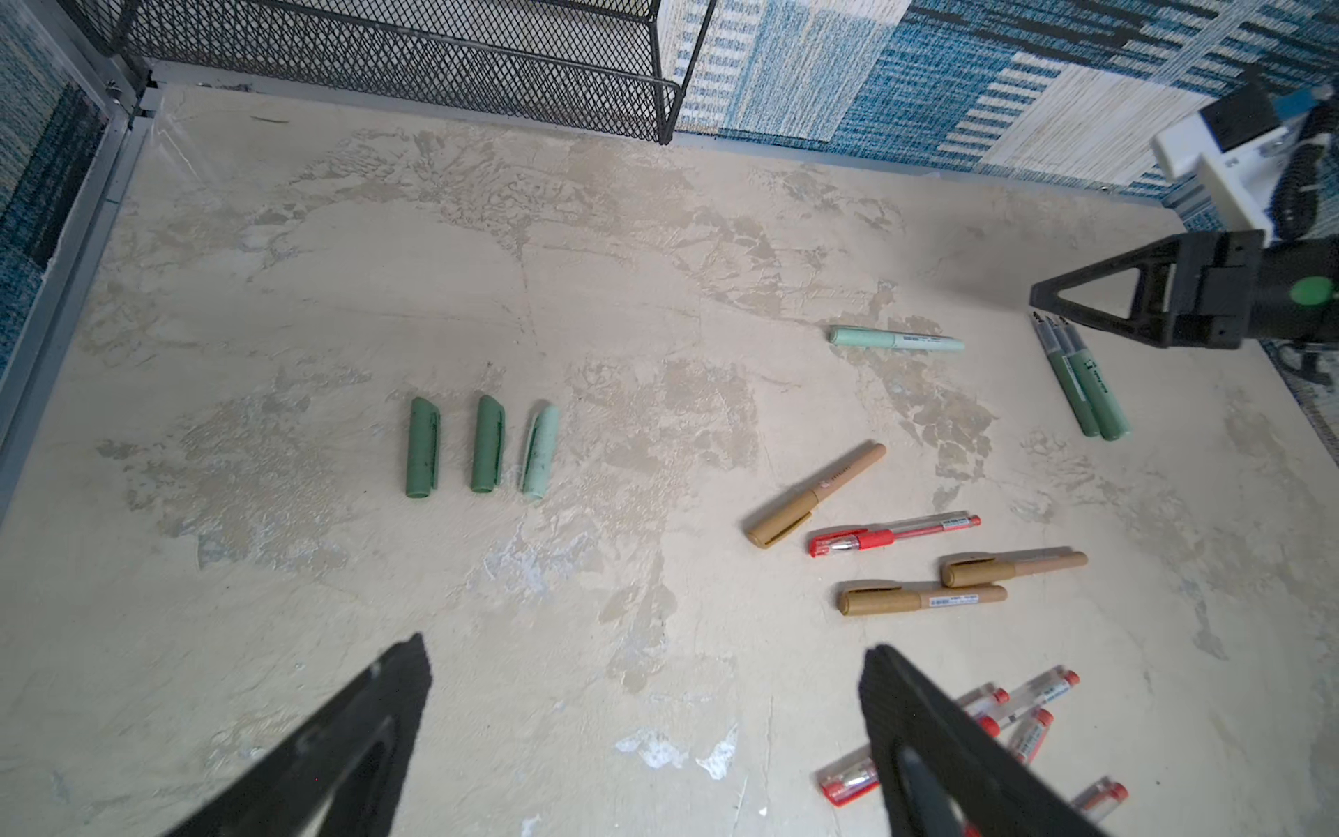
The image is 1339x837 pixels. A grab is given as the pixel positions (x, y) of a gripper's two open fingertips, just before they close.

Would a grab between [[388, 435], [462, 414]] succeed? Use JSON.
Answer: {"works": true}

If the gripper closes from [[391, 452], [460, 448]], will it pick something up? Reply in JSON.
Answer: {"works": true}

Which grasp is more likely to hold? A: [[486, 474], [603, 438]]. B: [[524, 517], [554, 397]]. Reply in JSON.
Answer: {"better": "B", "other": "blocked"}

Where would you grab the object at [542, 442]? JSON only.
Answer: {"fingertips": [[529, 522], [548, 393]]}

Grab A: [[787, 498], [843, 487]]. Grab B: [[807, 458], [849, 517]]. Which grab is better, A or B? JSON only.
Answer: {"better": "B", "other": "too_narrow"}

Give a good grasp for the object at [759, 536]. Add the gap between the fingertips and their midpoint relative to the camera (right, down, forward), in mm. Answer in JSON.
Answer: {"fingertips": [[805, 470], [832, 512]], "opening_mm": 32, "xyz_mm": [129, 59, 342]}

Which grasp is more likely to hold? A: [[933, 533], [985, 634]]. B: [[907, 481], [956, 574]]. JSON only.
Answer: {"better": "A", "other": "finger_hits_object"}

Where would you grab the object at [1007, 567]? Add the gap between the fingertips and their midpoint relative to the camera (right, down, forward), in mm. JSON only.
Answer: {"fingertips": [[956, 545], [981, 621]], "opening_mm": 49, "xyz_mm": [239, 122, 342]}

